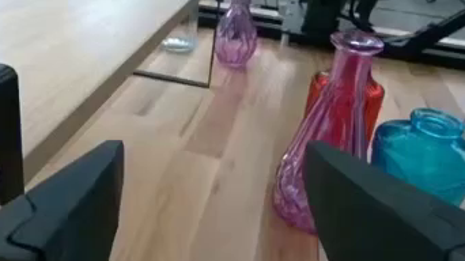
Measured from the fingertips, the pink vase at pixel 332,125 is 213 millimetres away.
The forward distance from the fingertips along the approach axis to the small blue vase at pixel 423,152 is 159 millimetres.
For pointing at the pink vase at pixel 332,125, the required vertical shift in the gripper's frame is down.
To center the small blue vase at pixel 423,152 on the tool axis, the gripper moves 150 millimetres to the right and 85 millimetres down.
